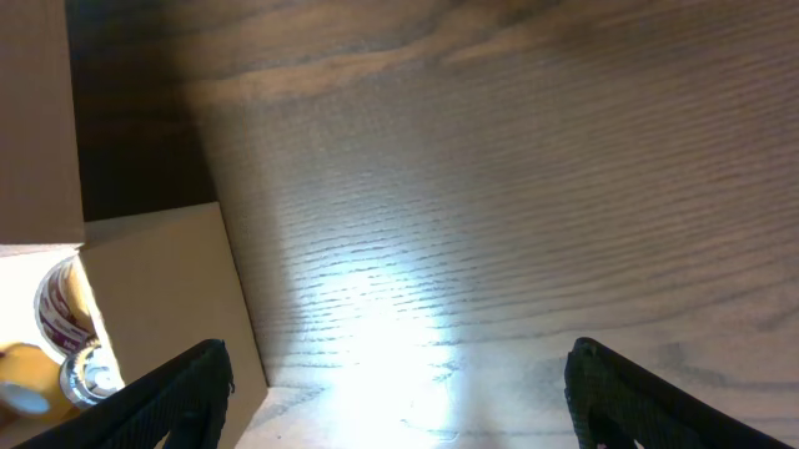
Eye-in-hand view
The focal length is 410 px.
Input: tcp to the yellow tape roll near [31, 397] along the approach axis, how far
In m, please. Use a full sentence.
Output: The gripper's remaining advance to be level with the yellow tape roll near [31, 397] is 0.11 m.
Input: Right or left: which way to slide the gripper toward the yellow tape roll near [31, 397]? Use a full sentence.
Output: Compared with the jaws, the yellow tape roll near [31, 397] is off to the left.
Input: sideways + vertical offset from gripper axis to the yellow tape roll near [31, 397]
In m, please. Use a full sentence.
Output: To center the yellow tape roll near [31, 397] on the tool axis, the gripper moves 0.23 m to the left and 0.14 m down.
